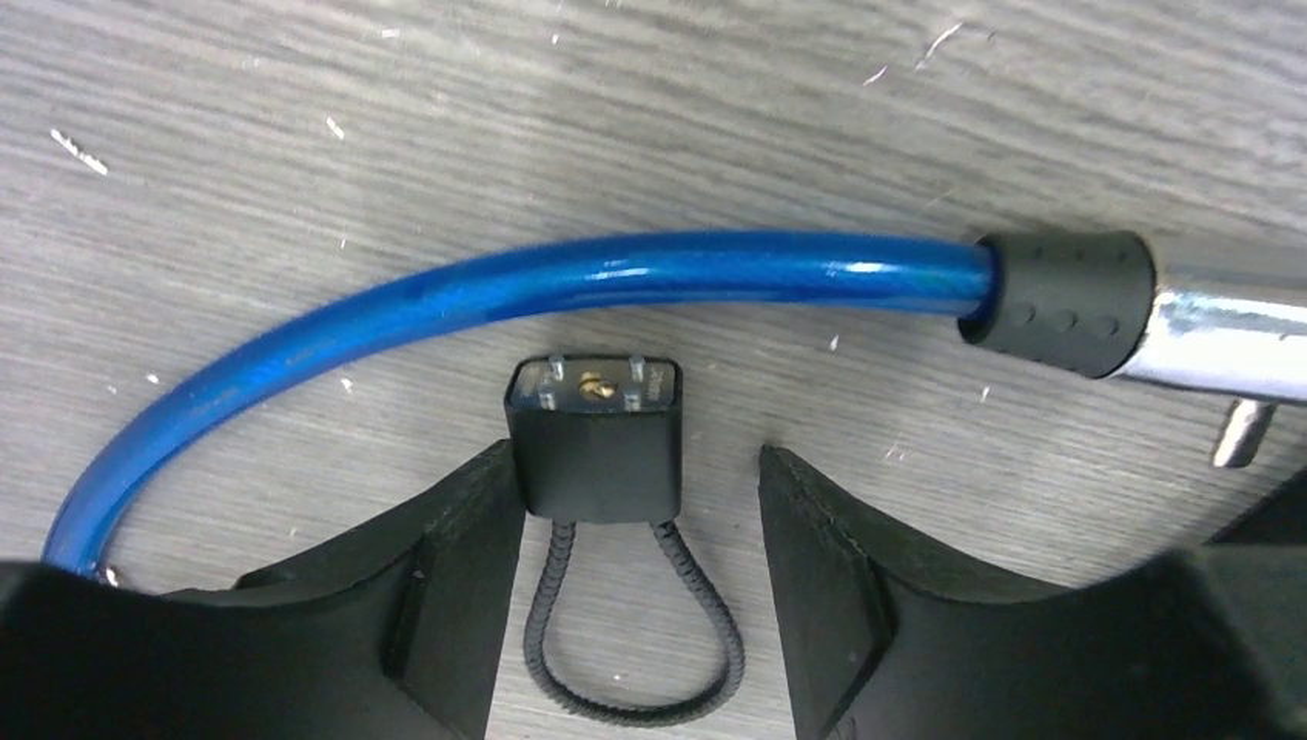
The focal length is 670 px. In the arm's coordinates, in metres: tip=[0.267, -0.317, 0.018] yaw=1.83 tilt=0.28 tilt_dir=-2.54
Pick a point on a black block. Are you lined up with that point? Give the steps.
Black block: pixel (595, 440)
Spot straight below the gripper: (639, 453)
Offset right in the picture ≈ -0.006 m
Offset up in the picture ≈ 0.016 m
Picture right, in the arm's axes = (cos(yaw), sin(yaw)) = (cos(1.83), sin(1.83)) = (-0.256, 0.967)
Picture up, in the arm's axes = (-sin(yaw), cos(yaw)) = (-0.967, -0.256)
Move = offset right × picture right + offset up × picture up = -0.006 × (-0.256, 0.967) + 0.016 × (-0.967, -0.256) = (-0.014, -0.010) m
Target = tip + move = (0.267, -0.317) + (-0.014, -0.010) = (0.253, -0.327) m
Distance to move = √((-0.014)² + (-0.010)²) = 0.017 m
Lined up (within 0.02 m)? 0.017 < 0.02, so yes
